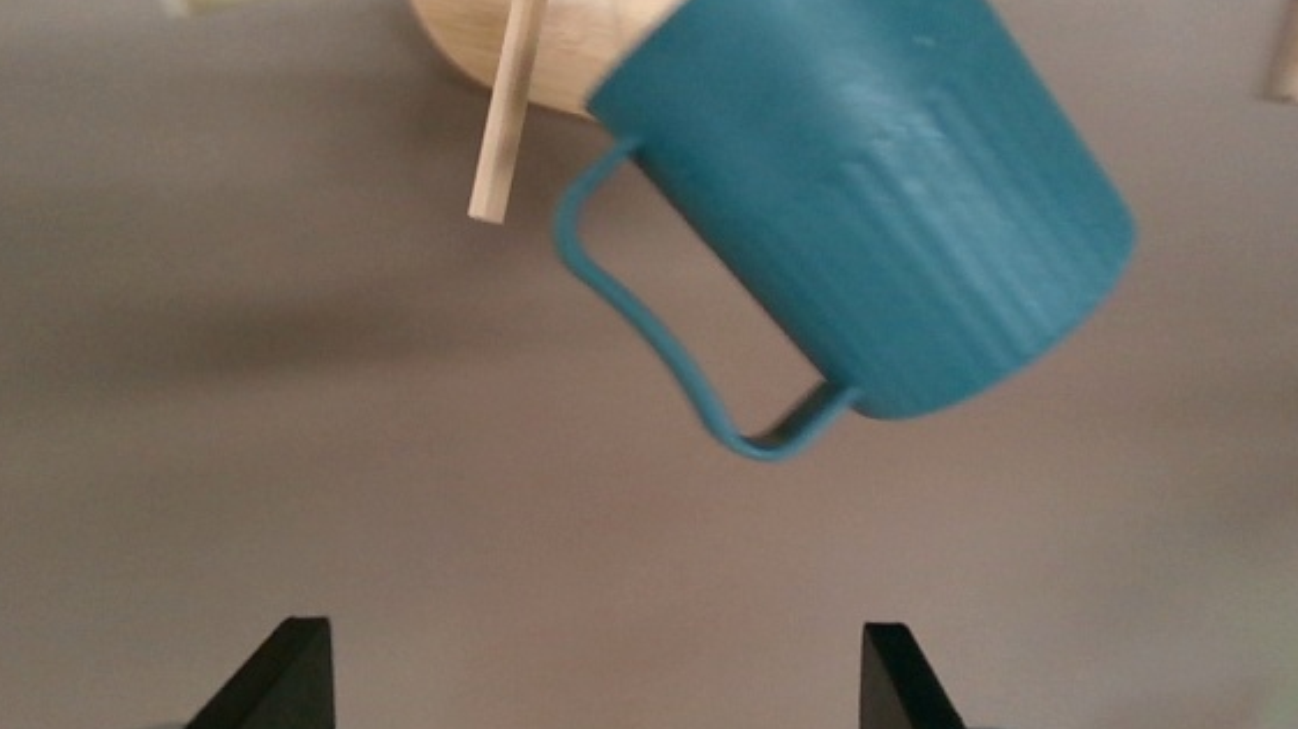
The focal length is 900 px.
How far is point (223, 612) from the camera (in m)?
0.444
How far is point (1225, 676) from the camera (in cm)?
76.9
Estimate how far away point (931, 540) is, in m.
0.592
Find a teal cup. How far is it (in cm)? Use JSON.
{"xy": [838, 114], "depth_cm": 16.3}
